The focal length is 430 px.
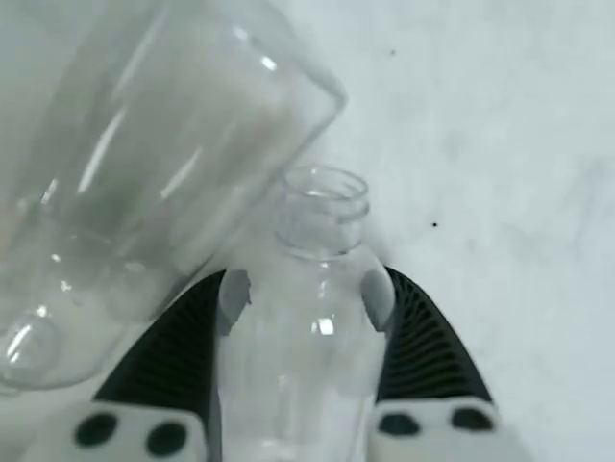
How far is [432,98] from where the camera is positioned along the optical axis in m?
0.11

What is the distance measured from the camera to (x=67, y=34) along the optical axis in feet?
0.34

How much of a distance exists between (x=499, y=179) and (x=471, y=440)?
67mm

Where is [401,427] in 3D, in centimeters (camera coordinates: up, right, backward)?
(-3.4, 1.4, -7.5)

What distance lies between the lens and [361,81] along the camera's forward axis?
0.348 ft

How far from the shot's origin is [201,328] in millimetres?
102

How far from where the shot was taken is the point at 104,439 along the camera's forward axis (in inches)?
2.78

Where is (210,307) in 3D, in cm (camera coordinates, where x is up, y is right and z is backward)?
(-1.9, -2.7, -10.9)

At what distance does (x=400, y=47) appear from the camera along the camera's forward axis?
0.10m

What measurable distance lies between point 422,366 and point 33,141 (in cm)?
11.4

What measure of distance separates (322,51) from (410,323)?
0.07 meters

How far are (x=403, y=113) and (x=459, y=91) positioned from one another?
1.4cm

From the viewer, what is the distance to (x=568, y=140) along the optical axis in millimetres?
108

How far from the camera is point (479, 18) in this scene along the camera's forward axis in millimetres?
98

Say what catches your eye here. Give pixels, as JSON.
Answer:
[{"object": "clear bottle", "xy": [323, 208]}]
